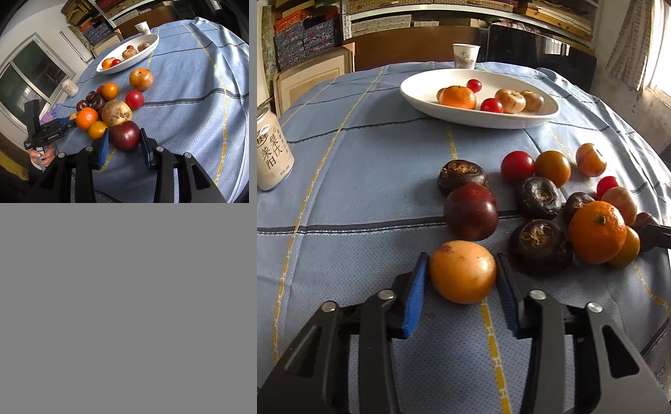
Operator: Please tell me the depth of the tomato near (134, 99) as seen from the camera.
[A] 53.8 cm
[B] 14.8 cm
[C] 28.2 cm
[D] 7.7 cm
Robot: B
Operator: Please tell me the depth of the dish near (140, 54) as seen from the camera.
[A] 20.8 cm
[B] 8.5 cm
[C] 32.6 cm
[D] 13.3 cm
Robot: A
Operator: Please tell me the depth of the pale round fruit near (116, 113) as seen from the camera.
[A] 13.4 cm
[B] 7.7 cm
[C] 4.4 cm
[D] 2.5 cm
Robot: A
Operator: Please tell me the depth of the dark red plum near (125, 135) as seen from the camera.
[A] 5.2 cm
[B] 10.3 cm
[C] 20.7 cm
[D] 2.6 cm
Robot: B
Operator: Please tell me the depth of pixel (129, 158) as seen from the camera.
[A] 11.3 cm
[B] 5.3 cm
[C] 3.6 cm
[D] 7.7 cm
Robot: A
